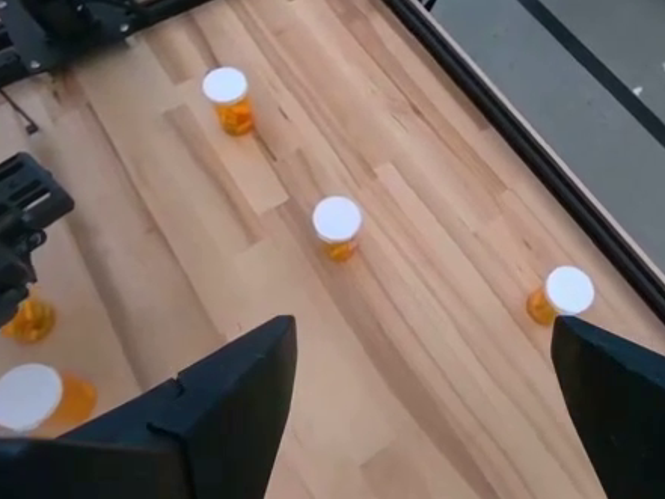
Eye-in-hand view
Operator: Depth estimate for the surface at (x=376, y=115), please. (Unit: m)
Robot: 0.585
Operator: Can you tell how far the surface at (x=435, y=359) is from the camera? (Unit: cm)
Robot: 47.5
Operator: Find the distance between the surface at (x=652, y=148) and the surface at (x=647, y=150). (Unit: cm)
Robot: 1.7
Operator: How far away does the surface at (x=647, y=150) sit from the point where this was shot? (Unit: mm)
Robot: 1514
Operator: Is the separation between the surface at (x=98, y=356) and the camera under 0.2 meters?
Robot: no
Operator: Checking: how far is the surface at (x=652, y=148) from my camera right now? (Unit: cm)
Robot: 151.3
